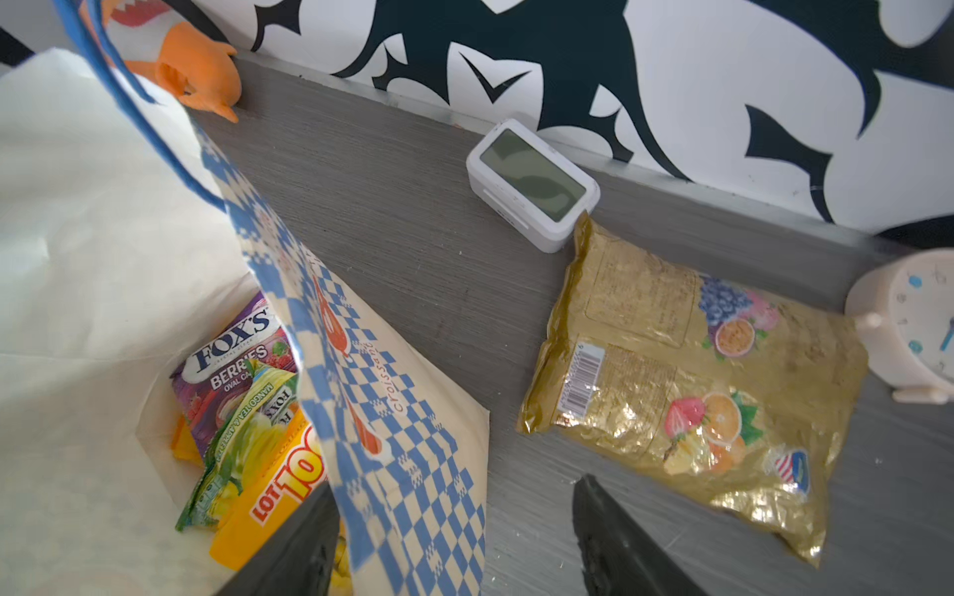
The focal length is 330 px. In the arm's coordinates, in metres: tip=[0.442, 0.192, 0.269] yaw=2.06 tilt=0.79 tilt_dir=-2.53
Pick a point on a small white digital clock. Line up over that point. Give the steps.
Small white digital clock: at (534, 187)
Where the gripper would land: (484, 437)
Gap right in the picture ≈ 0.061 m
Gap up in the picture ≈ 0.229 m
Picture right, in the arm's axes = (cos(yaw), sin(yaw)) = (cos(2.06), sin(2.06)) = (-0.470, 0.883)
Picture up, in the arm's axes = (-sin(yaw), cos(yaw)) = (-0.883, -0.470)
Move = gap right × picture right + gap up × picture up = 0.061 × (-0.470, 0.883) + 0.229 × (-0.883, -0.470) = (-0.231, -0.054) m
New position = tip + move = (0.442, 0.192) + (-0.231, -0.054) = (0.211, 0.138) m
Length of the move = √((-0.231)² + (-0.054)²) = 0.237 m
Lined up already (within 0.02 m)? 0.237 ≥ 0.02, so no
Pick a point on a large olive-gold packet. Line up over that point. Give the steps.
Large olive-gold packet: at (697, 375)
Where the gripper would land: (484, 437)
Gap right in the picture ≈ 0.177 m
Gap up in the picture ≈ 0.047 m
Picture right, in the arm's axes = (cos(yaw), sin(yaw)) = (cos(2.06), sin(2.06)) = (-0.470, 0.883)
Picture up, in the arm's axes = (-sin(yaw), cos(yaw)) = (-0.883, -0.470)
Move = gap right × picture right + gap up × picture up = 0.177 × (-0.470, 0.883) + 0.047 × (-0.883, -0.470) = (-0.125, 0.134) m
New position = tip + move = (0.442, 0.192) + (-0.125, 0.134) = (0.317, 0.326) m
Length of the move = √((-0.125)² + 0.134²) = 0.183 m
Lined up already (within 0.02 m)? 0.183 ≥ 0.02, so no
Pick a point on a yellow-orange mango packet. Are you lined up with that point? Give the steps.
Yellow-orange mango packet: at (266, 503)
Where the gripper would land: (484, 437)
Gap right in the picture ≈ -0.127 m
Gap up in the picture ≈ -0.026 m
Picture right, in the arm's axes = (cos(yaw), sin(yaw)) = (cos(2.06), sin(2.06)) = (-0.470, 0.883)
Picture up, in the arm's axes = (-sin(yaw), cos(yaw)) = (-0.883, -0.470)
Move = gap right × picture right + gap up × picture up = -0.127 × (-0.470, 0.883) + (-0.026) × (-0.883, -0.470) = (0.083, -0.100) m
New position = tip + move = (0.442, 0.192) + (0.083, -0.100) = (0.525, 0.092) m
Length of the move = √(0.083² + (-0.100)²) = 0.130 m
Lined up (within 0.02 m)? 0.130 ≥ 0.02, so no
